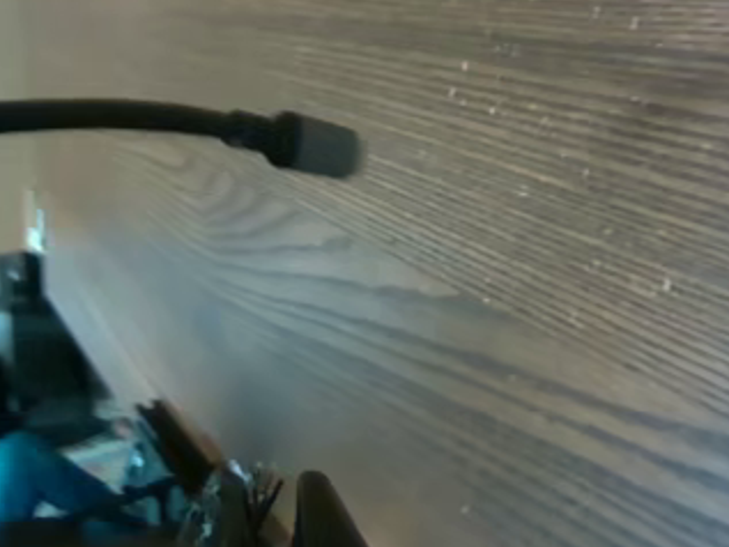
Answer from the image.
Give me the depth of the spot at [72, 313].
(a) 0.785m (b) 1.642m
(a)
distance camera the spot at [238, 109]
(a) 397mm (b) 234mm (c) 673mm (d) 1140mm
(a)
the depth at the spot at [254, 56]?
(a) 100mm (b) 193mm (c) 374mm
(c)
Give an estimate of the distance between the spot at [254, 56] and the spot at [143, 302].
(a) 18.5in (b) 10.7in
(b)
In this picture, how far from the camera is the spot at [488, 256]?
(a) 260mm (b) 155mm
(a)
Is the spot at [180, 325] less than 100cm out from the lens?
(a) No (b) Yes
(b)
